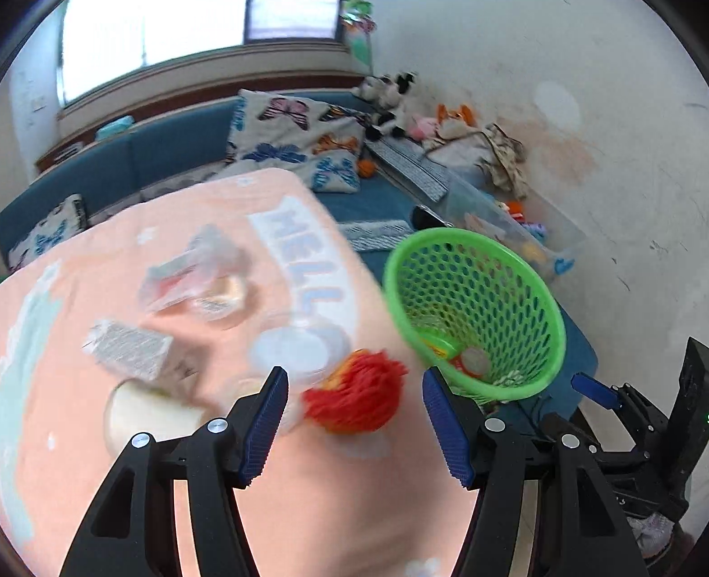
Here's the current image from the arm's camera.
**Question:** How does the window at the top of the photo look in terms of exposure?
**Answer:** Very bright and overexposed

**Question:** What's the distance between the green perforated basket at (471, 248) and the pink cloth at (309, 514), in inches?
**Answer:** 16 inches

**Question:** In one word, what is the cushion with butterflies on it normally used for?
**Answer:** Comfort

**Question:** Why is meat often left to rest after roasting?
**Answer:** So it keeps its juices

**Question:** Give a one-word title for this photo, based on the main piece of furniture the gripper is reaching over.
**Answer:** Table

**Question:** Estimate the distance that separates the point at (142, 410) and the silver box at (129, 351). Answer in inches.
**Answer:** 2 inches

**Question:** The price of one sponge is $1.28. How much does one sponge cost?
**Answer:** One sponge costs $1.28.

